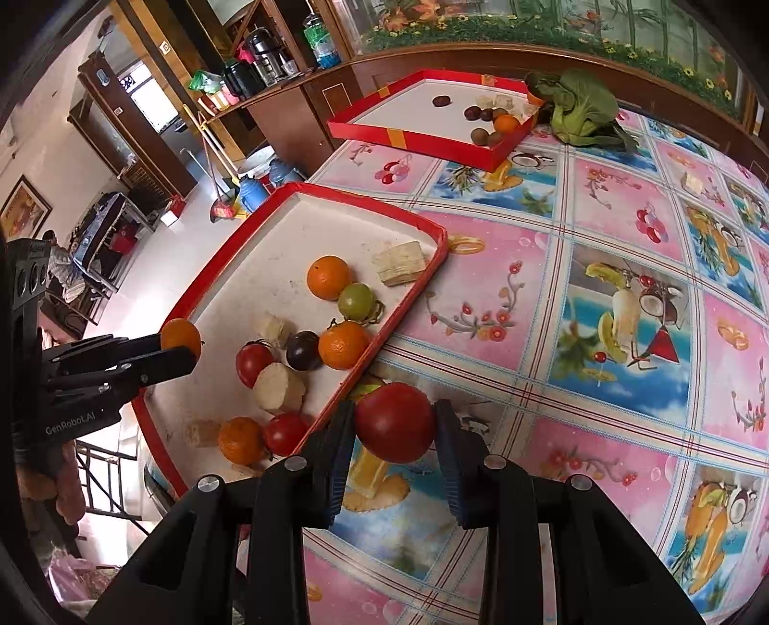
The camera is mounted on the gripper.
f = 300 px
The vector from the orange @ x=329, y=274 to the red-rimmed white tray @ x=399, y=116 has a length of 0.326 meters.
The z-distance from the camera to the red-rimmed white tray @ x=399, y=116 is 0.364 meters.
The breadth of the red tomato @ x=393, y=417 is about 0.030 meters.
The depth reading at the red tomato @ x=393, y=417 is 0.104 meters.
